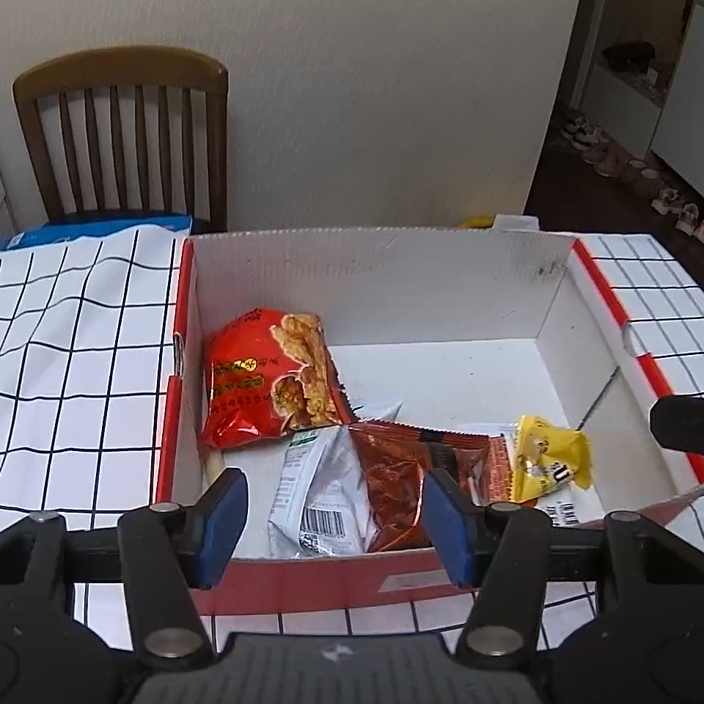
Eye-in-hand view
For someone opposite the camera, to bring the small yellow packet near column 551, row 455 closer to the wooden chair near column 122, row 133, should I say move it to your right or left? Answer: right
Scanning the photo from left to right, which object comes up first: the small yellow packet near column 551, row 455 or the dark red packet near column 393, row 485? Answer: the dark red packet
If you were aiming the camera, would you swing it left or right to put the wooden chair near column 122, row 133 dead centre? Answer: left
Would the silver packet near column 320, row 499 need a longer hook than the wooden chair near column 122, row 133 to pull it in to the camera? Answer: no
